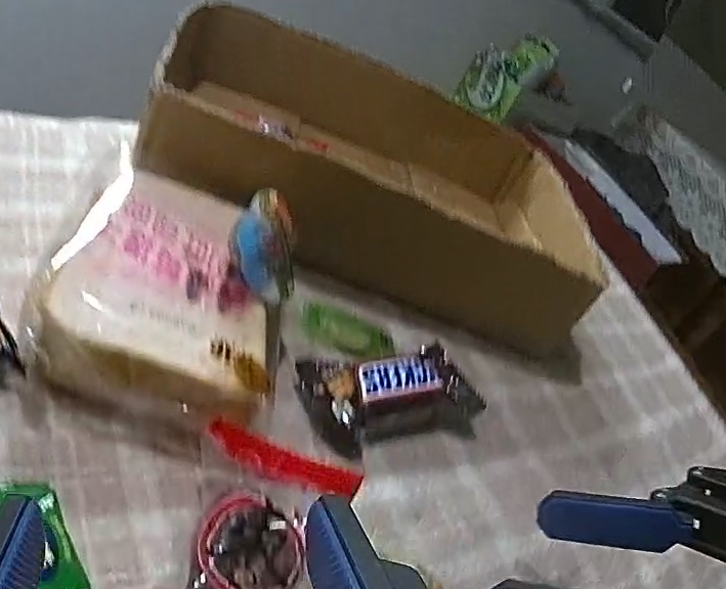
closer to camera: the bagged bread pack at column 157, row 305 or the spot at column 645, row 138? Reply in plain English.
Closer: the bagged bread pack at column 157, row 305
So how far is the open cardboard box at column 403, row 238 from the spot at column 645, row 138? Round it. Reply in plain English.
About 48 inches, straight-line.
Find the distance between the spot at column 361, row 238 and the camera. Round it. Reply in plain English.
12 inches, roughly.
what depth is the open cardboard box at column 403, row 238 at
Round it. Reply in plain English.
The depth is 12 inches.
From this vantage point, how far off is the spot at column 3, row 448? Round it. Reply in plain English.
Maybe 7 inches.
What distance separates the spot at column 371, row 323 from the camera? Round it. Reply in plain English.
Estimated at 12 inches.
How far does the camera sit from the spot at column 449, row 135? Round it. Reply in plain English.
Maybe 17 inches.
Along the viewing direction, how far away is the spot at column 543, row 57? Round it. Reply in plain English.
Around 38 inches.
